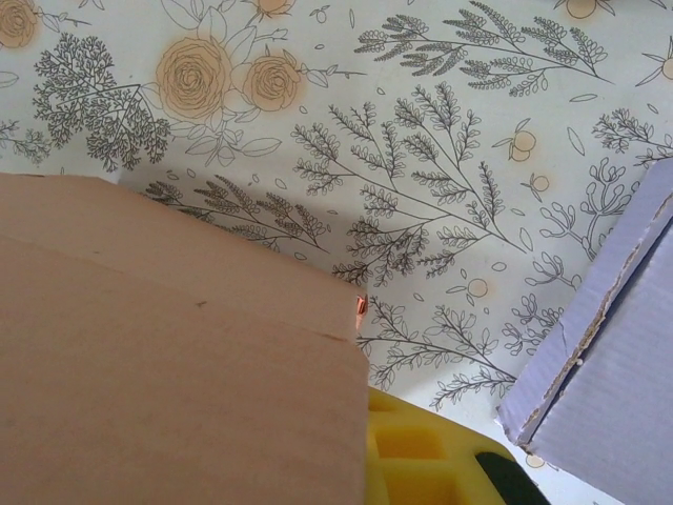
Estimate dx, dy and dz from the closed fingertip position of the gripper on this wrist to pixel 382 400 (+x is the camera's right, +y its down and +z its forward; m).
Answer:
(0.008, -0.005, -0.009)

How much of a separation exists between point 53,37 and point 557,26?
0.248m

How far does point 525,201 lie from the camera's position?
0.611 ft

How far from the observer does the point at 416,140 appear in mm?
191

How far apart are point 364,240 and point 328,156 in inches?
1.73

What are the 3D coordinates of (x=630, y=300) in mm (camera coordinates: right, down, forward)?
(110, 18, 153)

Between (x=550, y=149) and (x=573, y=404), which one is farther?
(x=550, y=149)

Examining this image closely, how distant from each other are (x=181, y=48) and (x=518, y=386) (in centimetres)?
22.9

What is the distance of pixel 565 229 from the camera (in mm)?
185

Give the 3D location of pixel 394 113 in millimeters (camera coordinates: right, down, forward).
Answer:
(26, -65, 191)

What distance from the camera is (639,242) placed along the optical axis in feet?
0.489

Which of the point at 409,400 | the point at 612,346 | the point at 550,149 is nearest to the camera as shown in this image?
the point at 612,346

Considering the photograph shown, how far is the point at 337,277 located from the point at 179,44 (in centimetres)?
14.0

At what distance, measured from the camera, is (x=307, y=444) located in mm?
58

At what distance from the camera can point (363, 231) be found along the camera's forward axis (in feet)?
0.653

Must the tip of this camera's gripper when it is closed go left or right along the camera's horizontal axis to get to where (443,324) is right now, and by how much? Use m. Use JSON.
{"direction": "right", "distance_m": 0.049}

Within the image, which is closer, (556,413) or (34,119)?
(556,413)

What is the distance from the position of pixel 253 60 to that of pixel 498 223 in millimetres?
140

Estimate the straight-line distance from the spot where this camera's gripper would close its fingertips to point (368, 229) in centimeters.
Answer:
11.6

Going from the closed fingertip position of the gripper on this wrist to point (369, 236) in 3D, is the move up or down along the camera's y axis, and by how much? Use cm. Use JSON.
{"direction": "up", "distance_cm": 4.3}

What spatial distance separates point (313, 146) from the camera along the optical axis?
0.198 metres

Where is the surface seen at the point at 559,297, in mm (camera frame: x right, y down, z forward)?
(102, 21, 189)

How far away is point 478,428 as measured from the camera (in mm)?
201

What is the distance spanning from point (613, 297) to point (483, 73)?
0.109 meters

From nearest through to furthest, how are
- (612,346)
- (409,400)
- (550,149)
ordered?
(612,346) → (550,149) → (409,400)

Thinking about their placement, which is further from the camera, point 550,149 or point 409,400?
point 409,400

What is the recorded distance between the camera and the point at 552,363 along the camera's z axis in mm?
167
